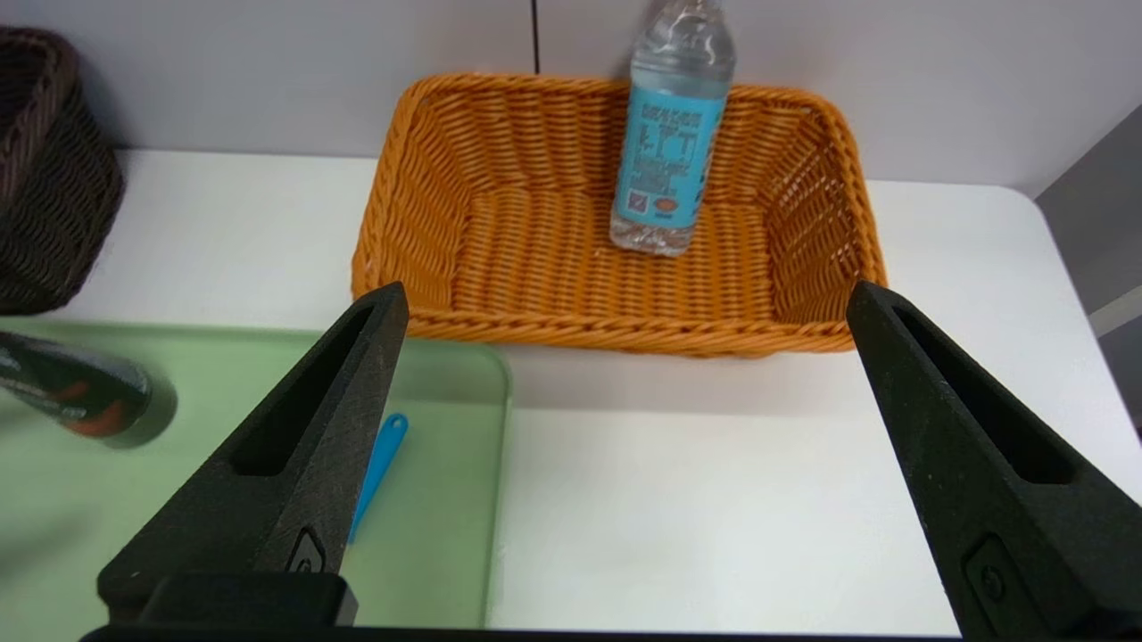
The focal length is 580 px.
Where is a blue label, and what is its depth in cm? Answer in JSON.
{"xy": [672, 121], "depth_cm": 32.9}
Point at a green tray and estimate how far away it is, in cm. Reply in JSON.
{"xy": [85, 491], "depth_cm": 34.2}
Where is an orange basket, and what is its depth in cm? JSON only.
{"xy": [485, 224], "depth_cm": 42.6}
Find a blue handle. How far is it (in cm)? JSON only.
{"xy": [398, 431], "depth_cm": 34.2}
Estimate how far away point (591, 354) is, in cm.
39.0
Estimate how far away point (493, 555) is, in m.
0.324
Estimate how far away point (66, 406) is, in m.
0.294
